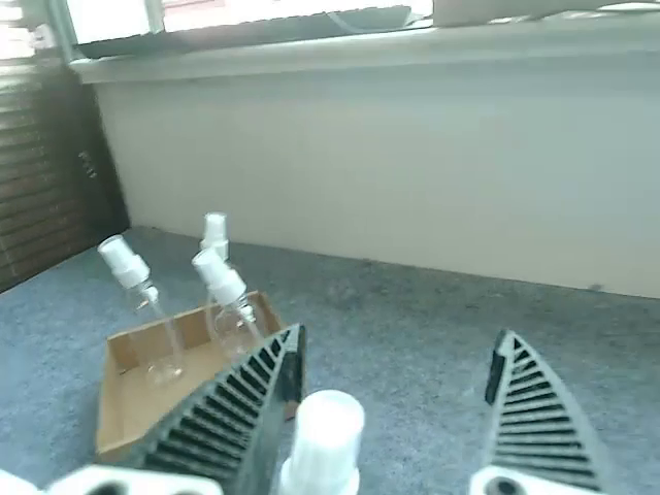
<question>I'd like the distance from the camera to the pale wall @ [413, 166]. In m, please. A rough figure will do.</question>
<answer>0.53</answer>
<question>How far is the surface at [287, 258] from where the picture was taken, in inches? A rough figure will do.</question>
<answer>26</answer>
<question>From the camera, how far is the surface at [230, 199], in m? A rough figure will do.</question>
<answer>0.68</answer>
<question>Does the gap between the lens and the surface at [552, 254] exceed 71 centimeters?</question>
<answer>No.</answer>
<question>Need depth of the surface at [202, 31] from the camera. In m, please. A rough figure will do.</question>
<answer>0.55</answer>
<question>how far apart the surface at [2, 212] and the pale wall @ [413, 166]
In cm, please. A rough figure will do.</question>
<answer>56</answer>
